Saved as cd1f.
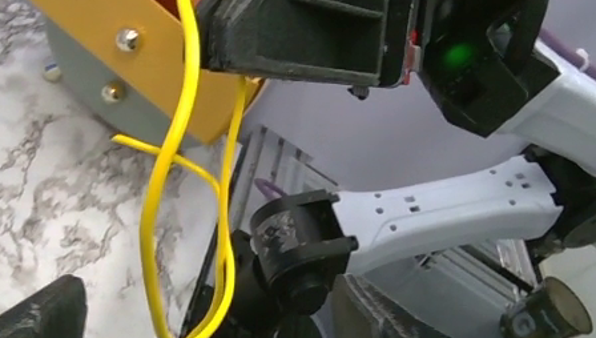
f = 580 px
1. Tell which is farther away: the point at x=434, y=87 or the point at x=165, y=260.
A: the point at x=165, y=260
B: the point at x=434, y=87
A
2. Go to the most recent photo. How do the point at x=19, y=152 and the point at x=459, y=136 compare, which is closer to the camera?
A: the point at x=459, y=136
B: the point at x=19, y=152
B
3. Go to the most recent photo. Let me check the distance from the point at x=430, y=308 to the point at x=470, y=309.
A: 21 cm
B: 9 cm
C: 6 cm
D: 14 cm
B
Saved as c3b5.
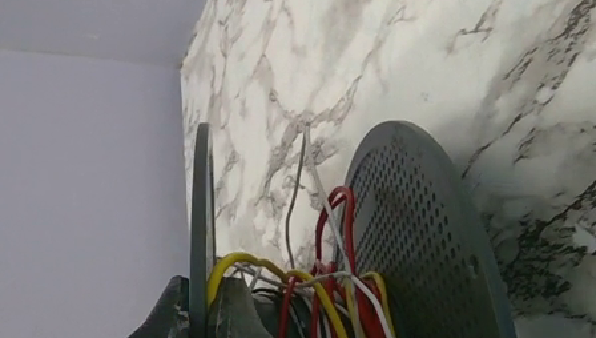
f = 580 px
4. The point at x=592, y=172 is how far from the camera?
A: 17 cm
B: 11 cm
A
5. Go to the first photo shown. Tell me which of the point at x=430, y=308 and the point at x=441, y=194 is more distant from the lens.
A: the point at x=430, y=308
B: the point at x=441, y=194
A
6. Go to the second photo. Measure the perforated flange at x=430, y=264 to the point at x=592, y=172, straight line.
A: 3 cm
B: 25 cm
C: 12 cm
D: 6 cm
D
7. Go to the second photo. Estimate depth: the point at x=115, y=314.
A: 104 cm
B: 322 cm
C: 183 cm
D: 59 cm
D
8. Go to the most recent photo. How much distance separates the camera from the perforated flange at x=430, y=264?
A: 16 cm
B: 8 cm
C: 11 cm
A
